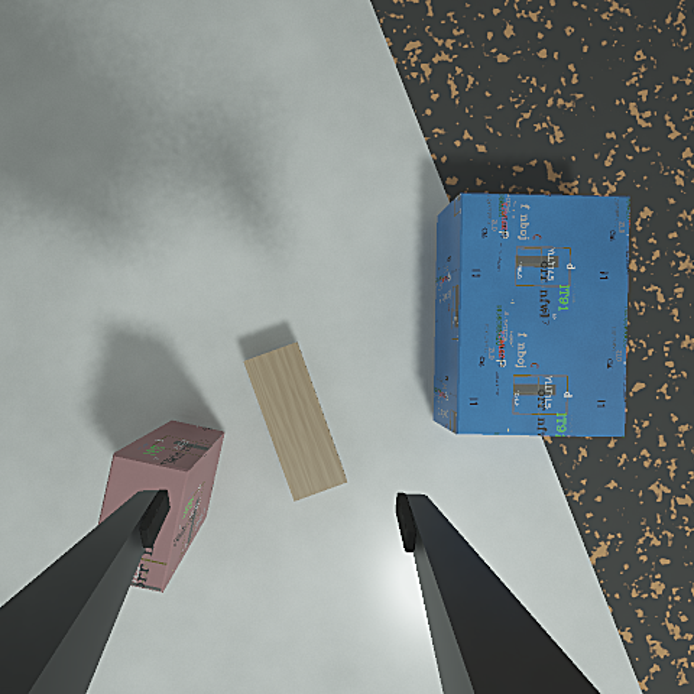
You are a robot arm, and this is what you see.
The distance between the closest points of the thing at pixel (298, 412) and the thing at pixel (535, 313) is 5.7 centimeters.
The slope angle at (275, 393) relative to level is 0°.
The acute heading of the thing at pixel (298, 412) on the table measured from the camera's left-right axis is 70°.
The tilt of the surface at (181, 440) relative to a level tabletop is 90°.
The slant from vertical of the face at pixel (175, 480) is 90°.
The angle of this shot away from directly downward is 5°.
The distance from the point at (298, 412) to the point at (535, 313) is 12.7 centimeters.
